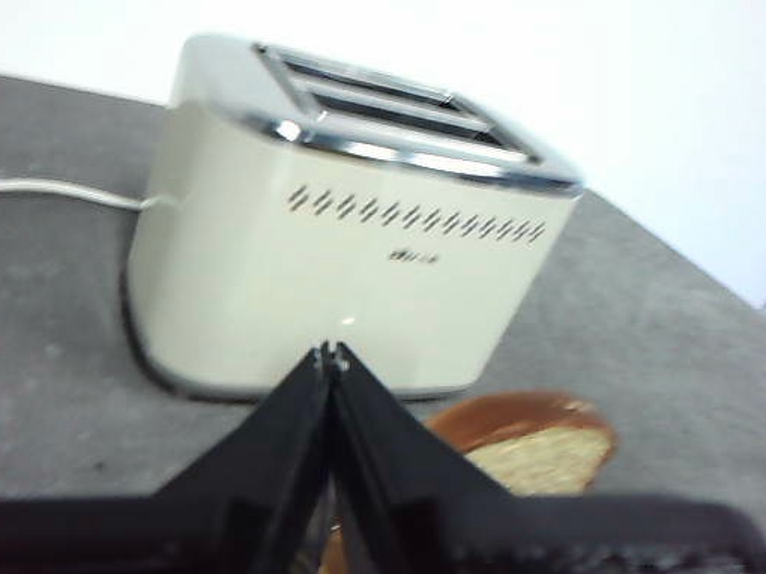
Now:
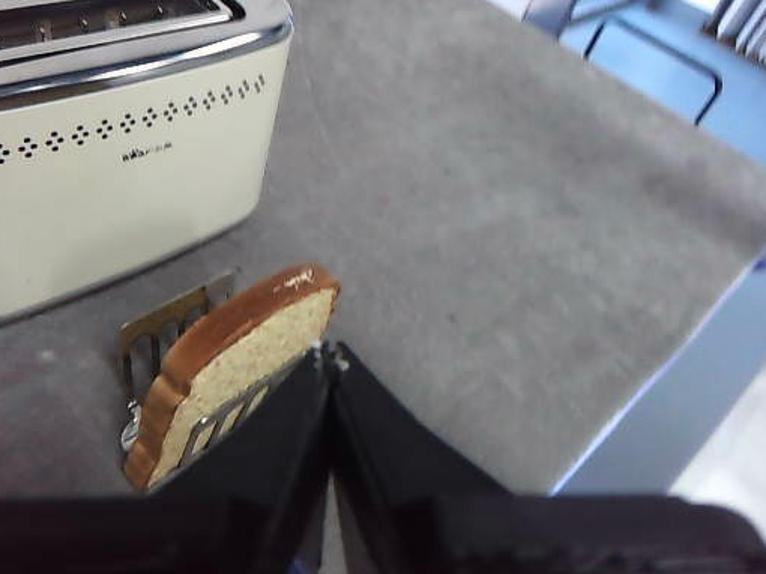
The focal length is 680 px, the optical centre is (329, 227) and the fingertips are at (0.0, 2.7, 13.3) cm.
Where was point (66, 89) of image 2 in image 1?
[377, 159]
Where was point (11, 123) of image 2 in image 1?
[318, 173]
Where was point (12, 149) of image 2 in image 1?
[308, 200]
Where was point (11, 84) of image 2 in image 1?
[333, 138]
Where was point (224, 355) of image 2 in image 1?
[484, 454]
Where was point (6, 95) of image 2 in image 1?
[324, 146]
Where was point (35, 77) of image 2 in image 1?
[354, 140]
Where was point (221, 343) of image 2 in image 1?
[487, 434]
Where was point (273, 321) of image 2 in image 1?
[544, 441]
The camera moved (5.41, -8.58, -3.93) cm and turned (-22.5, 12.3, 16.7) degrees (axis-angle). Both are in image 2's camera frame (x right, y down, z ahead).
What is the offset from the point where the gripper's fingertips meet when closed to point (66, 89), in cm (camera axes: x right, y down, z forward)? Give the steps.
Match in image 1: (377, 159)
Lens distortion: small
With the camera's turn undone = (377, 159) rotated by (22.5, -12.3, -16.7) degrees = (159, -127)
Disparity in y = -127 - 89 = -216 px
Pixels from centre = -127 - 227 = -354 px
Depth = (focal length * move down - pixels from centre * move ahead) / disparity = (680 * (-8.58) - (-354) * (-3.93)) / (-216) = (-5834.4 - 1391.22) / (-216) = -7225.62 / (-216) = 33.5 cm
Right of the camera = (x - centre x) * depth / focal length = (66 - 329) * 33.5 / 680 = -13.0 cm
Down from the camera = (y - centre y) * depth / focal length = (89 - 227) * 33.5 / 680 = -6.8 cm
From the fingertips = (right, down, depth) - fingertips = (-13.0, -6.8, 33.5) - (0.0, 2.7, 13.3) = (-13.0, -9.5, 20.2) cm
Is that point where the fingertips would close? no
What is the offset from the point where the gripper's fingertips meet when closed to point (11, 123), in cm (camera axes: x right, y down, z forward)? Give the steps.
Match in image 1: (318, 173)
Lens distortion: small
With the camera's turn undone = (318, 173) rotated by (22.5, -12.3, -16.7) degrees = (98, -93)
Disparity in y = -93 - 123 = -216 px
Pixels from centre = -93 - 227 = -320 px
Depth = (focal length * move down - pixels from centre * move ahead) / disparity = (680 * (-8.58) - (-320) * (-3.93)) / (-216) = (-5834.4 - 1257.6) / (-216) = -7092 / (-216) = 32.8 cm
Right of the camera = (x - centre x) * depth / focal length = (11 - 329) * 32.8 / 680 = -15.3 cm
Down from the camera = (y - centre y) * depth / focal length = (123 - 227) * 32.8 / 680 = -5.0 cm
From the fingertips = (right, down, depth) - fingertips = (-15.3, -5.0, 32.8) - (0.0, 2.7, 13.3) = (-15.3, -7.7, 19.5) cm
Is that point where the fingertips would close? no
